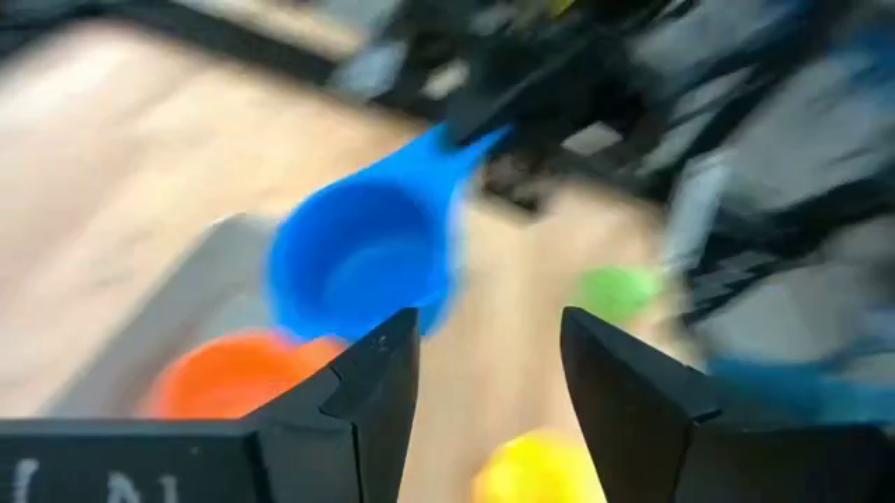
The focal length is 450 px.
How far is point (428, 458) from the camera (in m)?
0.32
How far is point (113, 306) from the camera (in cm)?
31.5
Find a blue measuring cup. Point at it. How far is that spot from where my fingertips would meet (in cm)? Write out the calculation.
Where the fingertips would meet: pixel (493, 335), depth ≈ 11.0 cm
Blue measuring cup: pixel (361, 264), depth ≈ 21.2 cm
Ahead = object depth - fingertip depth = 21.2 - 11.0 = 10.2 cm
Right of the fingertips ≈ -5.2 cm
Down from the fingertips ≈ -1.5 cm
Total distance = sqrt(ahead^2 + right^2 + down^2) = sqrt(10.2^2 + (-5.2)^2 + (-1.5)^2) = 11.5 cm
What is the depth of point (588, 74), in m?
0.24
